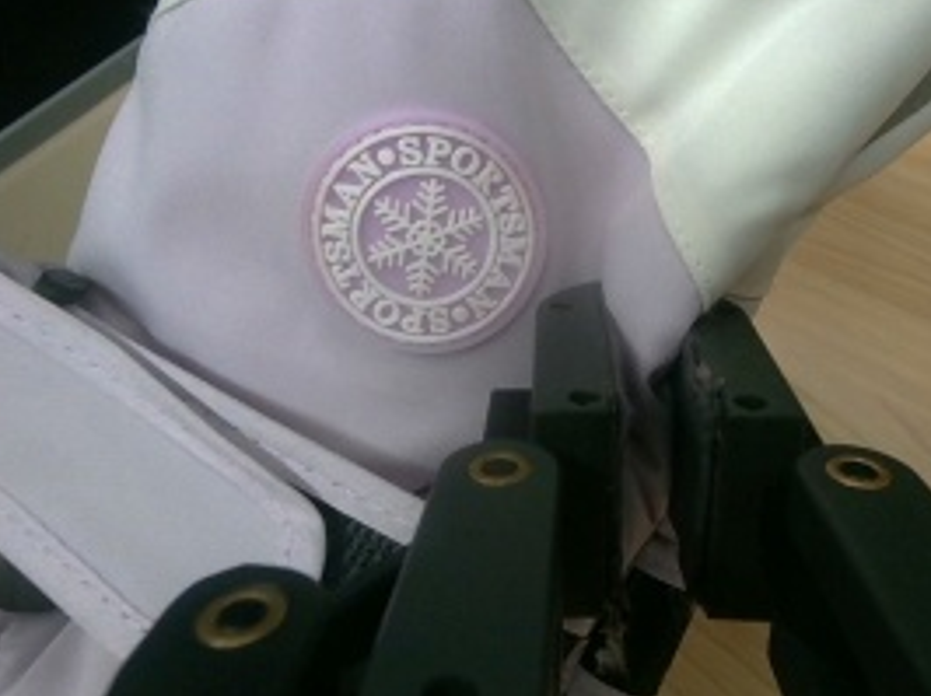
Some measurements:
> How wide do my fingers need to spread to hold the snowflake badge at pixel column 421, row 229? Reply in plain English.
Roughly 2.7 cm.
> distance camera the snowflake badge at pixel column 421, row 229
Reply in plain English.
About 9.2 cm.
